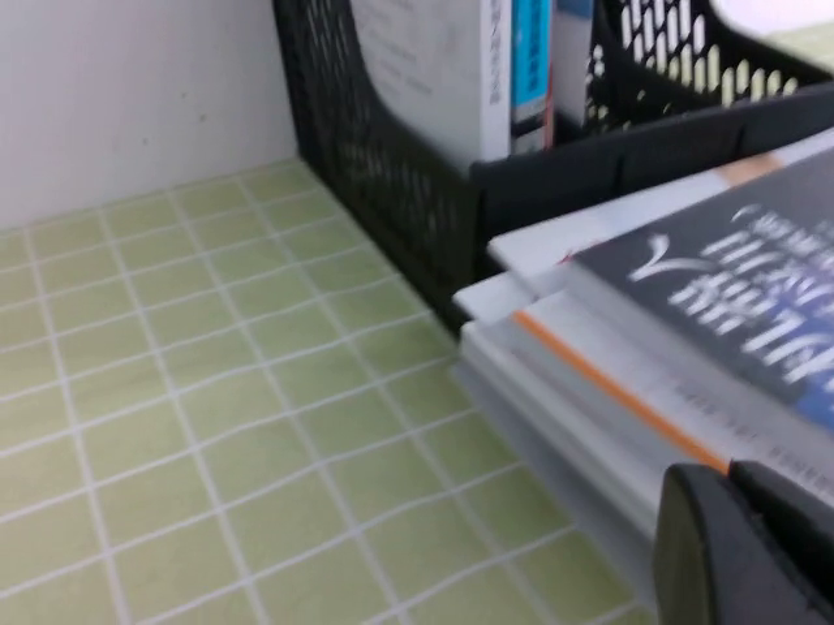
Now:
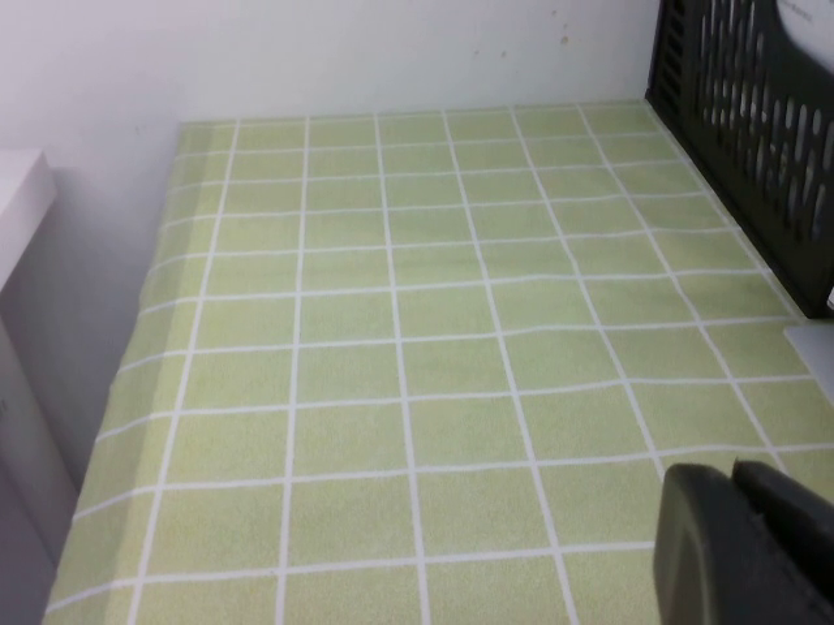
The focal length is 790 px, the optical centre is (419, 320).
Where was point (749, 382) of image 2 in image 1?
[429, 428]
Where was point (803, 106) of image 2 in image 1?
[414, 169]
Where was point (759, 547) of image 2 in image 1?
on the gripper
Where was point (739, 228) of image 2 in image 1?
[398, 275]
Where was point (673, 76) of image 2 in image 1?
[313, 137]
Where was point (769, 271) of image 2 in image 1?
[427, 312]
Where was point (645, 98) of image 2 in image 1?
[297, 155]
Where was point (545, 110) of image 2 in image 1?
[203, 185]
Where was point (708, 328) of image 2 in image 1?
[386, 385]
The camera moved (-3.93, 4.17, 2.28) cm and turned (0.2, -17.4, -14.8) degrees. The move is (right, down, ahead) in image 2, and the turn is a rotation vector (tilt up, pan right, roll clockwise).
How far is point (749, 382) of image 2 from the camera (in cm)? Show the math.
Match in image 1: (429, 428)
Lens distortion: small
With the camera's turn undone = (429, 428) rotated by (-0.2, 17.4, 14.8) degrees = (644, 467)
Disparity in x = 644 − 749 = -105 px
Pixels from centre = 644 − 419 = 225 px
Depth = (focal length × move right − pixels from centre × move ahead) ÷ disparity = (790 × (-3.93) − 225 × 2.28) ÷ (-105) = (-3104.7 − 513) ÷ (-105) = -3617.7 ÷ (-105) = 34.5 cm
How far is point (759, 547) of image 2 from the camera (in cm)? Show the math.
Match in image 1: it moves with the camera, so can't triangulate
Estimated depth ≈ 8.5 cm
